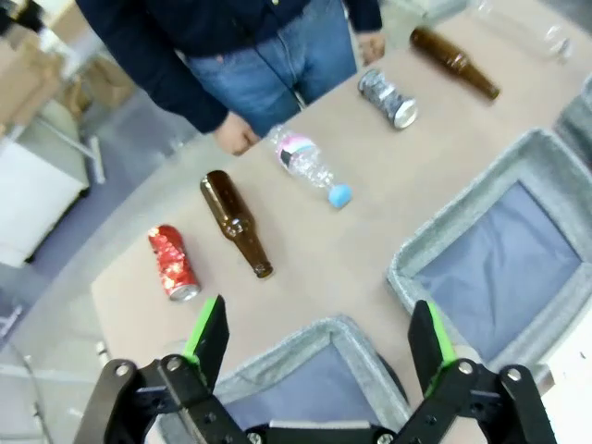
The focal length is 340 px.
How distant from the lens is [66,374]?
5.348ft

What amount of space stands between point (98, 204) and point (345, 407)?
2.194 meters

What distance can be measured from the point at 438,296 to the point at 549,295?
0.165m

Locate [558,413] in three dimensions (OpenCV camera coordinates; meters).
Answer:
(0.344, 0.246, 0.290)

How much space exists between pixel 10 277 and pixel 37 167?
4.252 feet

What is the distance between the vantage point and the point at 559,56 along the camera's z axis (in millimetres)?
454

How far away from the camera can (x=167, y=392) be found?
3.53 inches

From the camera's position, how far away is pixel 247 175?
568 mm

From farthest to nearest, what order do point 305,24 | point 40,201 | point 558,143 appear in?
point 40,201
point 305,24
point 558,143

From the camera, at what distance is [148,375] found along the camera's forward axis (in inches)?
3.68

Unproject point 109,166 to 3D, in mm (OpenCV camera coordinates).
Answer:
(-1334, -429, 2127)

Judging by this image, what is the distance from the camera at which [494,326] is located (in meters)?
0.368

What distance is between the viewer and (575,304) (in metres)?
0.325

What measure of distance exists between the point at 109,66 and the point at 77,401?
2312 millimetres

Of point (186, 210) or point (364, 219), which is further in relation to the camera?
point (186, 210)

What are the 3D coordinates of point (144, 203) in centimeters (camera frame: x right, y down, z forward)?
(-90.7, -14.3, 187.6)

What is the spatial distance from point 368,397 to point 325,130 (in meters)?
0.416

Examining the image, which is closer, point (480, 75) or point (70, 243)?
point (480, 75)

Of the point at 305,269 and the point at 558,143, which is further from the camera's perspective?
the point at 305,269

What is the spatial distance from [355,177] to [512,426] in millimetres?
458

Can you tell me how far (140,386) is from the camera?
90 millimetres

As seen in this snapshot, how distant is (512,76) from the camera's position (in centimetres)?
47.4

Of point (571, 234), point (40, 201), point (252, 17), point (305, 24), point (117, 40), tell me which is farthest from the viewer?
point (40, 201)
